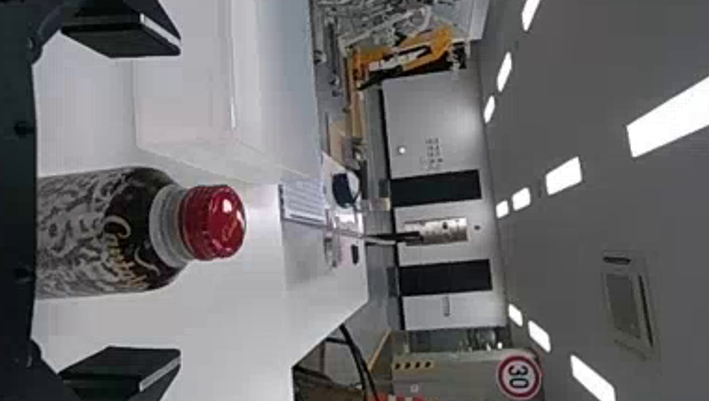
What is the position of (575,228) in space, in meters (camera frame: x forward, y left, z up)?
(4.347, -2.448, -0.310)

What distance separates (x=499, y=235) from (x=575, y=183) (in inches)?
146.23

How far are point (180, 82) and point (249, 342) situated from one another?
1.017 feet

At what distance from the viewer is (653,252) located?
9.325ft

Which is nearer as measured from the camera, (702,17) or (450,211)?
(702,17)

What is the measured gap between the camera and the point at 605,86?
11.428ft

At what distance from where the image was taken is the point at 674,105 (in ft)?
8.163

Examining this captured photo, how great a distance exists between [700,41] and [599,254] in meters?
2.114

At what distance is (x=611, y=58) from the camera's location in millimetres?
3356

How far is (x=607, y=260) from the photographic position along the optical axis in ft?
11.844

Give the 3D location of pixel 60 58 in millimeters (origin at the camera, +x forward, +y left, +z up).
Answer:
(276, 195, 94)

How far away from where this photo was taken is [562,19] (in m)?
4.311

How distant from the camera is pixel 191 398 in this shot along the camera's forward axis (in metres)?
0.366

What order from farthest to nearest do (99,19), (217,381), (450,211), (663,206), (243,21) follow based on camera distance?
(450,211) → (663,206) → (243,21) → (217,381) → (99,19)

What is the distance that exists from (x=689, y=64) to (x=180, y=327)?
3.160 meters

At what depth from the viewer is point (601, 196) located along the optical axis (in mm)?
3677

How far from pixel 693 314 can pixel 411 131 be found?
19.477 feet

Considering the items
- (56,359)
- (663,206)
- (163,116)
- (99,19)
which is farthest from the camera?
(663,206)

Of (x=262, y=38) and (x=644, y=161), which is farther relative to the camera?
(x=644, y=161)

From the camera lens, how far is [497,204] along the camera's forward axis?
7.718 metres

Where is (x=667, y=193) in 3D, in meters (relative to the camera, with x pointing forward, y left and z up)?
(2.651, -2.145, 0.052)

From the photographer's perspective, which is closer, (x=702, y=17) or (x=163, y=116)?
(x=163, y=116)

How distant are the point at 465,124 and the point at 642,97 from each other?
506.6 centimetres
